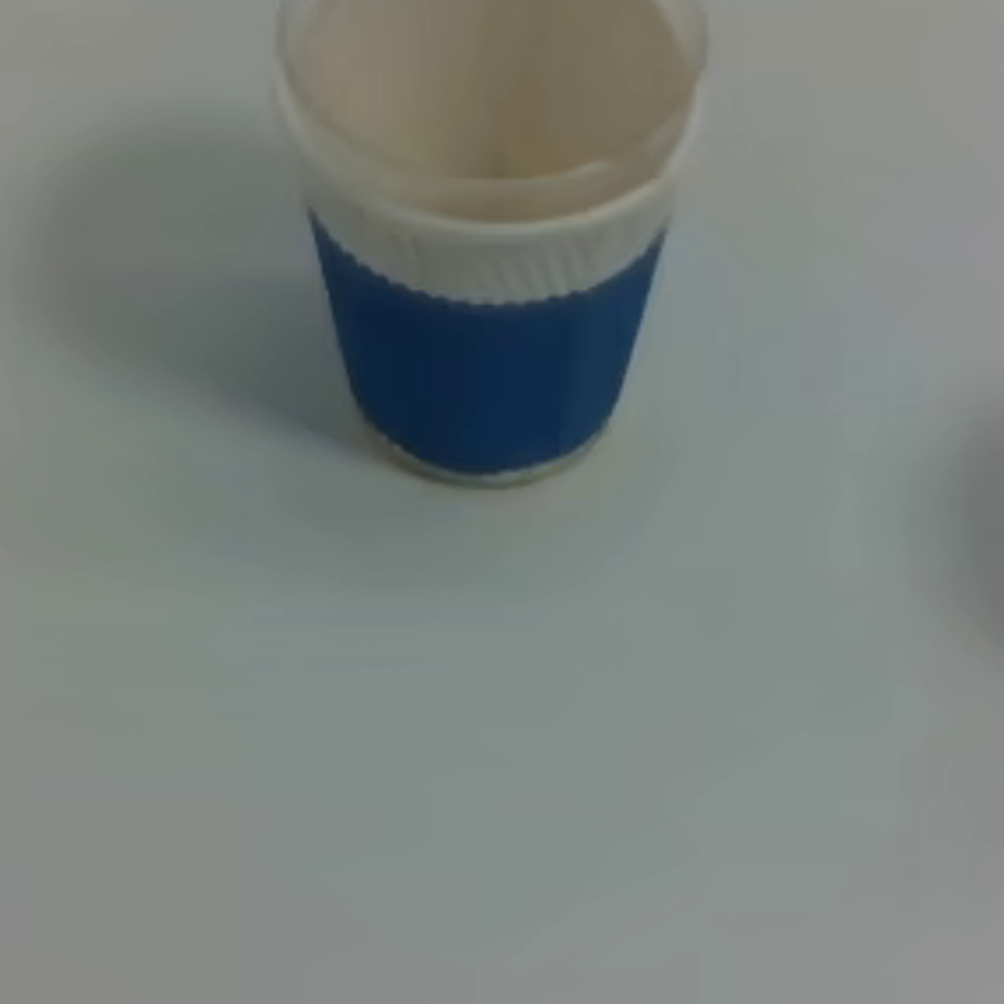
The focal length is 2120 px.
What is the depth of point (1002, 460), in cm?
43.1
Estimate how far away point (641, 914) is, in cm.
36.7
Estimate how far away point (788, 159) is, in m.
0.481
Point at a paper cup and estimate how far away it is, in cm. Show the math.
Location: (533, 225)
Endpoints: (297, 148), (664, 221)
Size in pixels = sqrt((664 - 297)^2 + (221 - 148)^2) = 374 px
True size ≈ 6.3 cm
Depth = focal length * true size / size in pixels = 2120 * 6.3 / 374 = 35.7 cm
